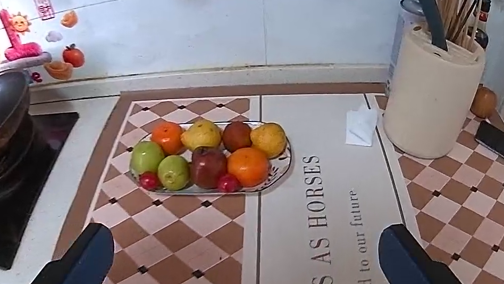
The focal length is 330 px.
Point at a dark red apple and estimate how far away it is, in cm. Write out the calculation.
Position in the image: (207, 161)
Edge pixels: (208, 147), (208, 189)
Size in pixels = 189 − 147 = 42 px
True size ≈ 6.6 cm
Depth = focal length × true size ÷ size in pixels = 330 × 6.6 ÷ 42 = 51.9 cm
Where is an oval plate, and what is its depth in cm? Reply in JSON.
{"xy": [280, 164], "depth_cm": 54.7}
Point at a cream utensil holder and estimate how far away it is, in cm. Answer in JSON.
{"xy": [434, 84], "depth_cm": 45.2}
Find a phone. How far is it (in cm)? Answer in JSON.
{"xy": [496, 139], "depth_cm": 54.8}
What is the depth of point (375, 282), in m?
0.401
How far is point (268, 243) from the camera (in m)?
0.466
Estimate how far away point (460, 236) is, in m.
0.427
